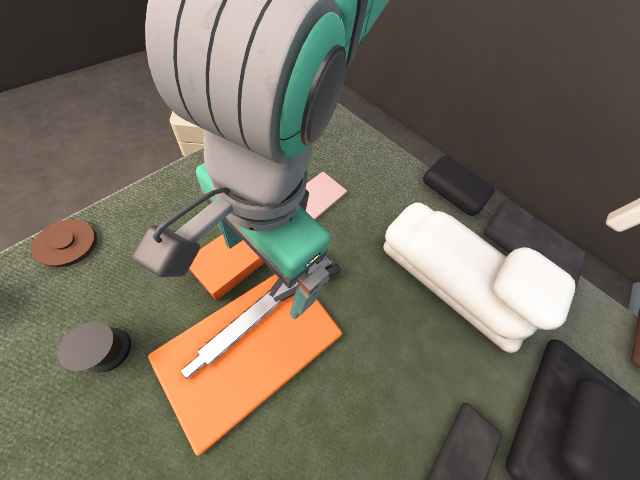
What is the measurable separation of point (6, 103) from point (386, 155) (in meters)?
2.26

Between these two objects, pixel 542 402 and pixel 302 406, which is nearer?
pixel 302 406

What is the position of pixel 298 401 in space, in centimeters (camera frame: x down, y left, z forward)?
(28.2, 3.8, 46.3)

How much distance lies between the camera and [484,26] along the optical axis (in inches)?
56.28

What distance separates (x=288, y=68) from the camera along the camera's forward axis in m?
0.10

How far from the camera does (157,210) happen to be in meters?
0.59

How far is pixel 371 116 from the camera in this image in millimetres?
2077

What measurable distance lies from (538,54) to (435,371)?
67.68 inches

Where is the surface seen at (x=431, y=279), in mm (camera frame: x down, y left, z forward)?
(82, -231, 550)

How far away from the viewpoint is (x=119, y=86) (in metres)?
1.78

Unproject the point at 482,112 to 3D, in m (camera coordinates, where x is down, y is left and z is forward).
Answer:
(-0.808, -1.030, 1.680)

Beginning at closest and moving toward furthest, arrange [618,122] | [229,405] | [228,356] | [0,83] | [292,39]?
[292,39] → [229,405] → [228,356] → [618,122] → [0,83]

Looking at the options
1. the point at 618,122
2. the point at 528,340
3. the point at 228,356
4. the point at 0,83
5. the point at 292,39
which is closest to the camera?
the point at 292,39

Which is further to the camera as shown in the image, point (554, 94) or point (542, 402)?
point (554, 94)

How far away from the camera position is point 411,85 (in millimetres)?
1868

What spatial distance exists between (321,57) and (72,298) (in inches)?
24.12

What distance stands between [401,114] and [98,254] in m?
2.11

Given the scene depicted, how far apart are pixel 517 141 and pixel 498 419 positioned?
1.74m

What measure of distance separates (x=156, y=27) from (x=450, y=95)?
207.2 centimetres

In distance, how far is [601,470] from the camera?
1.343ft

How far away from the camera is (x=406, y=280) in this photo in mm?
610

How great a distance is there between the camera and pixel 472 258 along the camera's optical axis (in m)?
0.52

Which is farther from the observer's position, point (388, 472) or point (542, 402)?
point (542, 402)
